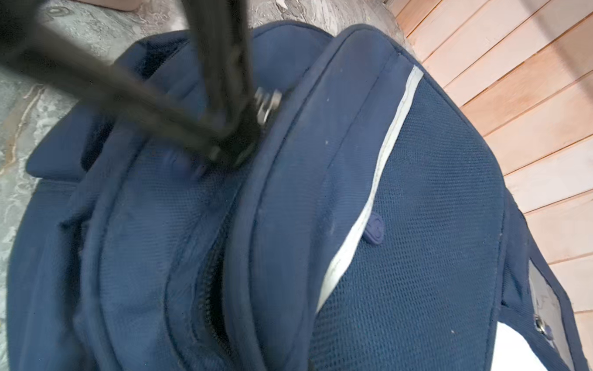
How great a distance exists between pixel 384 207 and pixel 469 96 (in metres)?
0.522

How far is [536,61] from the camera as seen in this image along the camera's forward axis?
19.33 inches

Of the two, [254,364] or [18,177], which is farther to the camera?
[18,177]

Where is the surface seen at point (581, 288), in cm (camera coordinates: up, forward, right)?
(-14.2, 45.7, 41.5)

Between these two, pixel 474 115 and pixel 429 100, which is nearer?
pixel 429 100

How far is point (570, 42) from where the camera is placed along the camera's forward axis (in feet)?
1.518

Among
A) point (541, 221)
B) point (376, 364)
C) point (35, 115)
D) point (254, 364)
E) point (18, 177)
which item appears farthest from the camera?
point (541, 221)

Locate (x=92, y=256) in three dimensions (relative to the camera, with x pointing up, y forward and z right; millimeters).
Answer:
(-21, 85, -63)

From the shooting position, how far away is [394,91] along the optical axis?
18.6 cm

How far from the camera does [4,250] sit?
0.149 meters

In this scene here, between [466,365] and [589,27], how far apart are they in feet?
1.750

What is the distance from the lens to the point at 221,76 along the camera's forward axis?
0.245 feet

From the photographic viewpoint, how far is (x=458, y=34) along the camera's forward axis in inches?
22.57

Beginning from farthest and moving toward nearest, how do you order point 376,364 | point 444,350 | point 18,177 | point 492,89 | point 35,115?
point 492,89, point 35,115, point 18,177, point 444,350, point 376,364

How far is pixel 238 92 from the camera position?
0.081m

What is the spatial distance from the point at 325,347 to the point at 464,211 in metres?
0.127

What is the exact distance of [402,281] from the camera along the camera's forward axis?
133 mm

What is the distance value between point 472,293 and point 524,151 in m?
0.456

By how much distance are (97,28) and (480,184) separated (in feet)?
1.045

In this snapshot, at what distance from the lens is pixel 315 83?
0.125 metres

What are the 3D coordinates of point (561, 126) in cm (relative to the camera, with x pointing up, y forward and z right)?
(8.0, 47.1, 39.2)

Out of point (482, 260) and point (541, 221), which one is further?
point (541, 221)

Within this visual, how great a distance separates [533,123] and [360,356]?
0.543 m
